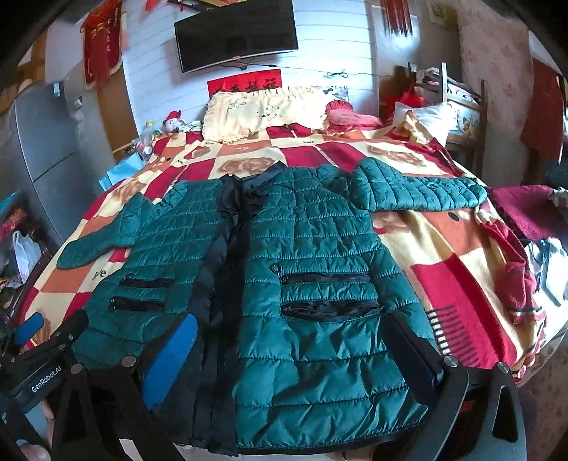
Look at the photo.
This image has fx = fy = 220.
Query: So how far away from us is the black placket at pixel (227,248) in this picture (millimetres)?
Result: ~326 mm
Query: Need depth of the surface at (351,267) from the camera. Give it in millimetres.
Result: ~274 mm
